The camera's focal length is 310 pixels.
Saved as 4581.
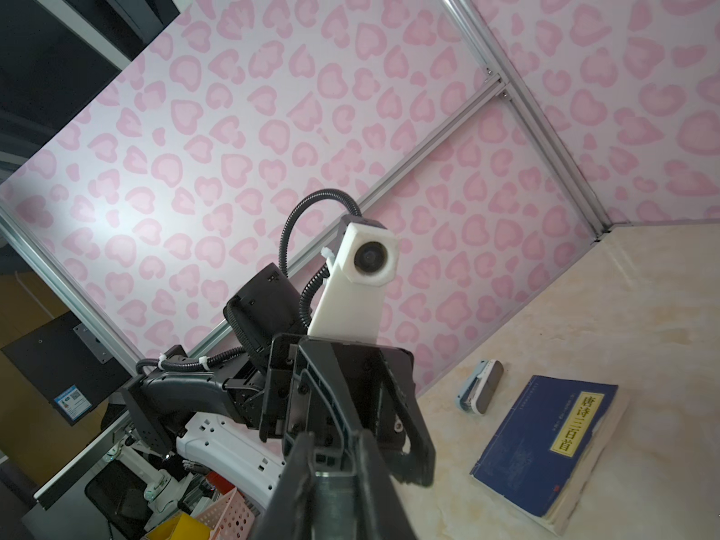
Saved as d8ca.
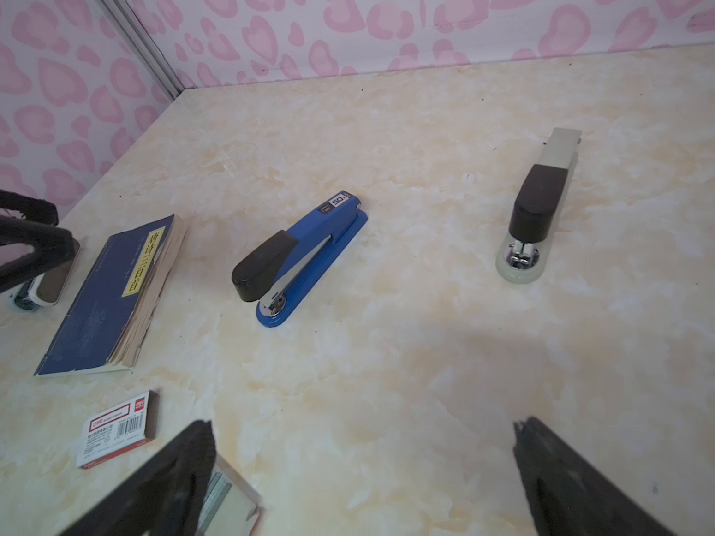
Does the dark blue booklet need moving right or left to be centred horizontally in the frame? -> right
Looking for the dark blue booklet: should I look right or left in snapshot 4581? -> right
